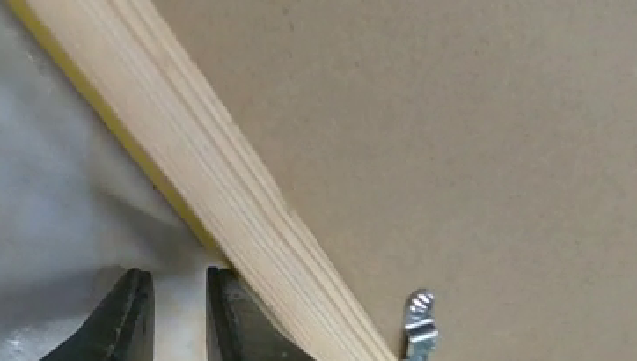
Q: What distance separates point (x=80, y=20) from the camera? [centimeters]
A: About 12 centimeters
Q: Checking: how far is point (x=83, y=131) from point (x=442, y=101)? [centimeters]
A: About 8 centimeters
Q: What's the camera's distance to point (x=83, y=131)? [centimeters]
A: About 13 centimeters
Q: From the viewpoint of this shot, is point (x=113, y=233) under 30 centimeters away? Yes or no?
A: Yes
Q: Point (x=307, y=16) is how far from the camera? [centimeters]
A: About 14 centimeters
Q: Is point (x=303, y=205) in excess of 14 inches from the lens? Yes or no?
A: No
